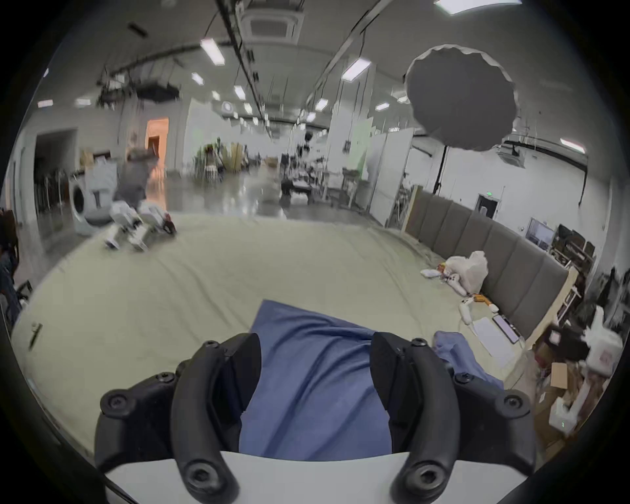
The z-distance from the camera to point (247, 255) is 25.2 inches.
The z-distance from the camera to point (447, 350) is 14.9 inches.
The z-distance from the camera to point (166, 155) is 176.1 inches.
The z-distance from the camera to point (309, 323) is 16.3 inches.
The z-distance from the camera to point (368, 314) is 19.0 inches.
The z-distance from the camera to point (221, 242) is 27.2 inches.
